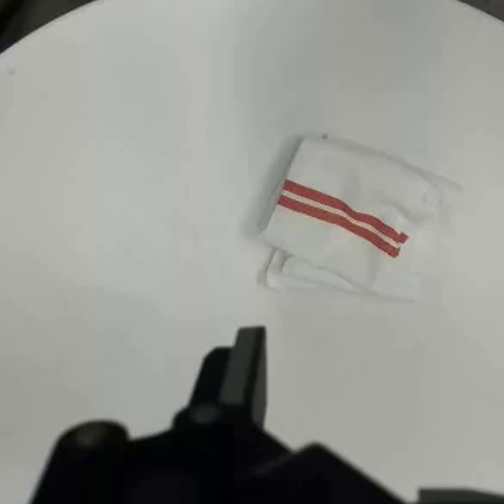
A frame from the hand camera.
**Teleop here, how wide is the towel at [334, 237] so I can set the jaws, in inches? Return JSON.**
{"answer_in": 6.3}

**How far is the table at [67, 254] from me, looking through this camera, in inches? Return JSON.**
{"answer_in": 25.2}

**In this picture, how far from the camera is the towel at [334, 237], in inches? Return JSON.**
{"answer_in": 24.4}

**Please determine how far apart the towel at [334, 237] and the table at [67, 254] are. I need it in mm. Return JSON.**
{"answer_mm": 270}

